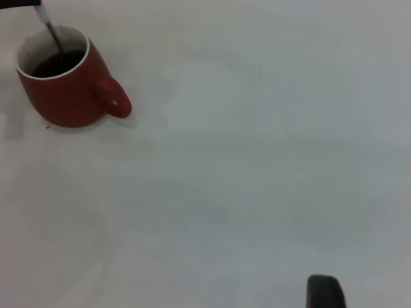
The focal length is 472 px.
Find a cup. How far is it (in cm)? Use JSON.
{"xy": [65, 85], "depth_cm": 51.1}
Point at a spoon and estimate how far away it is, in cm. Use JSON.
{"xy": [51, 35], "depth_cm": 55.0}
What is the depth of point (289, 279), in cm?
48.5
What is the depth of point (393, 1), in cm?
68.1
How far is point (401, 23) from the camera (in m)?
0.660
